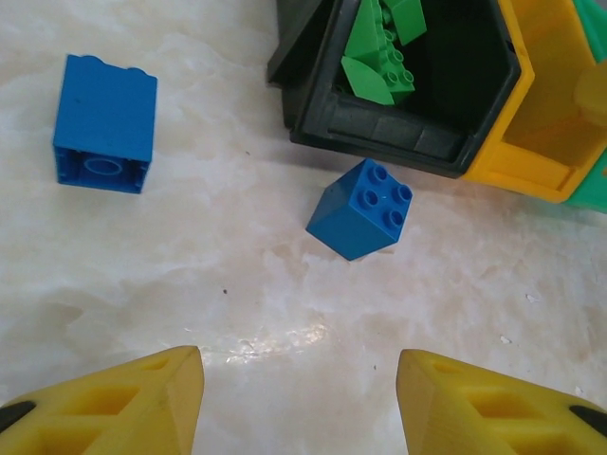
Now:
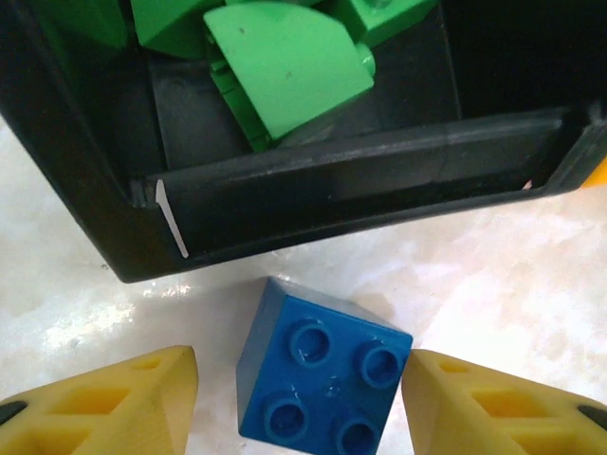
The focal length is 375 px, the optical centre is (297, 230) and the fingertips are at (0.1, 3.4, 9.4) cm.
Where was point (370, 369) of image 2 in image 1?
[401, 191]
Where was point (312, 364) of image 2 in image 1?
[382, 178]
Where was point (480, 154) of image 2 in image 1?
[432, 138]
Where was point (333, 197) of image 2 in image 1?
[376, 135]
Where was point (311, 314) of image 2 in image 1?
[378, 164]
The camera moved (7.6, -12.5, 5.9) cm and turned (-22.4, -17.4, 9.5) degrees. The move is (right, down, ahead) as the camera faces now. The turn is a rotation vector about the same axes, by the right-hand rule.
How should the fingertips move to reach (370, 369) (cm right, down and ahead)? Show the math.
Match in image 1: (401, 191)
Lens distortion: small
With the camera's turn undone = (401, 191) rotated by (22.4, 17.4, -9.5) degrees = (544, -29)
Shift in y = -29 - 369 = -398 px
Pixels from centre = -29 - 230 = -259 px
Depth = (focal length × move down - pixels from centre × move ahead) / shift = (375 × (-12.5) - (-259) × 5.9) / (-398) = (-4687.5 - (-1528.1)) / (-398) = -3159.4 / (-398) = 7.9 cm
Right of the camera = (x - centre x) × depth / focal length = (370 - 297) × 7.9 / 375 = 1.5 cm
Down from the camera = (y - centre y) × depth / focal length = (369 - 230) × 7.9 / 375 = 2.9 cm
From the fingertips = (right, down, depth) - fingertips = (1.5, 2.9, 7.9) - (0.1, 3.4, 9.4) = (1.4, -0.5, -1.5) cm
Would the fingertips close on that exact spot? maybe
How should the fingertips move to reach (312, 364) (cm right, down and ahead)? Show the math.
Match in image 1: (382, 178)
Lens distortion: small
With the camera's turn undone = (382, 178) rotated by (22.4, 17.4, -9.5) degrees = (515, -40)
Shift in y = -40 - 364 = -404 px
Pixels from centre = -40 - 230 = -270 px
Depth = (focal length × move down - pixels from centre × move ahead) / shift = (375 × (-12.5) - (-270) × 5.9) / (-404) = (-4687.5 - (-1593)) / (-404) = -3094.5 / (-404) = 7.7 cm
Right of the camera = (x - centre x) × depth / focal length = (312 - 297) × 7.7 / 375 = 0.3 cm
Down from the camera = (y - centre y) × depth / focal length = (364 - 230) × 7.7 / 375 = 2.8 cm
From the fingertips = (right, down, depth) - fingertips = (0.3, 2.8, 7.7) - (0.1, 3.4, 9.4) = (0.2, -0.6, -1.7) cm
Would the fingertips close on that exact spot? maybe
